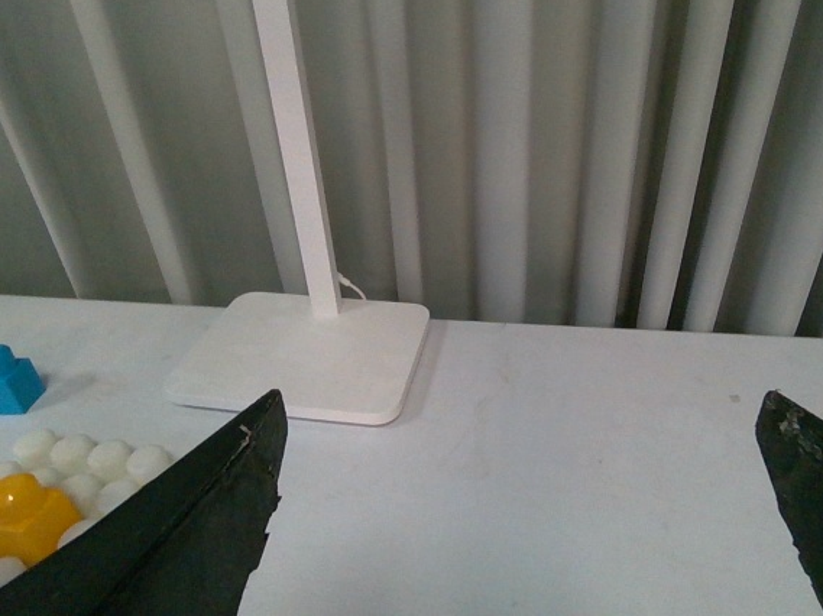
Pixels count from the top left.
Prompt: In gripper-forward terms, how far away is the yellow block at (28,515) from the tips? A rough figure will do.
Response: 14 cm.

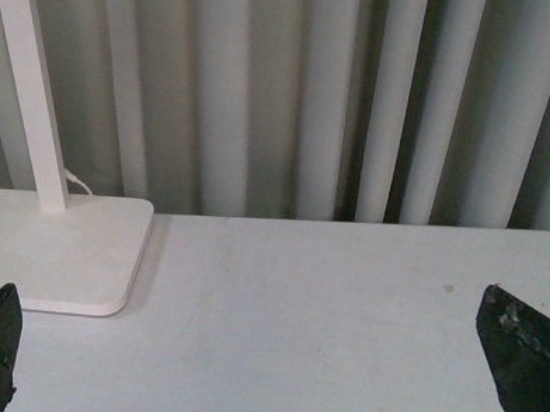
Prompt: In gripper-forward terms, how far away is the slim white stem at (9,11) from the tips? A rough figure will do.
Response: 37 cm.

